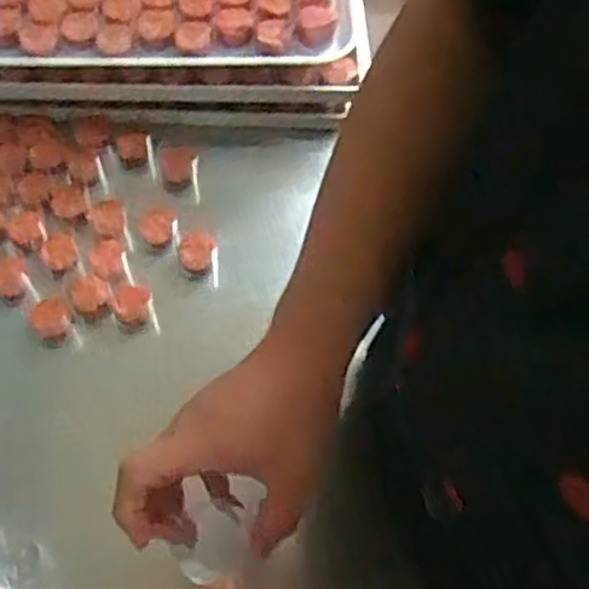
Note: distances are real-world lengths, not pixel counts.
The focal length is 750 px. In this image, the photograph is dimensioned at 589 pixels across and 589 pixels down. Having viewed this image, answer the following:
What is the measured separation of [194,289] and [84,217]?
0.141 meters

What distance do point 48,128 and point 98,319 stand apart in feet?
0.797

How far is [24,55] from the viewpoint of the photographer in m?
0.724

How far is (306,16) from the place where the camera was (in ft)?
2.514

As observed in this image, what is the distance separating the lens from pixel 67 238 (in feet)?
2.493

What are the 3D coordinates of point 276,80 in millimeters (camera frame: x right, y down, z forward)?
(-22, -230, 787)

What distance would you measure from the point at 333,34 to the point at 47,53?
29.7 centimetres

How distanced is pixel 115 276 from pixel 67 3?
1.016 ft

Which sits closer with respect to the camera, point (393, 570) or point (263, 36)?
point (393, 570)

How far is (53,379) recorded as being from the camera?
2.499ft

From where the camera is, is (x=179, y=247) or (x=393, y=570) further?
(x=179, y=247)

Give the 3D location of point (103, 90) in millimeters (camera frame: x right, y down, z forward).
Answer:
(-209, -224, 781)

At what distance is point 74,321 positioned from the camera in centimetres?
72.6

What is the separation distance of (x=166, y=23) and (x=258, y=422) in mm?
507

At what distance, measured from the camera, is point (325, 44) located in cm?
76.8

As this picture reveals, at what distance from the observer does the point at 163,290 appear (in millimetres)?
768

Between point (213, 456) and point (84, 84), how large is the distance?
51.0 cm

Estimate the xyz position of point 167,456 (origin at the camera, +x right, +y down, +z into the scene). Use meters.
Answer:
(-0.071, 0.088, 0.411)

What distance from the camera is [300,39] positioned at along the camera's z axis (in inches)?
29.99

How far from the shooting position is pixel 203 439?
41.3 centimetres
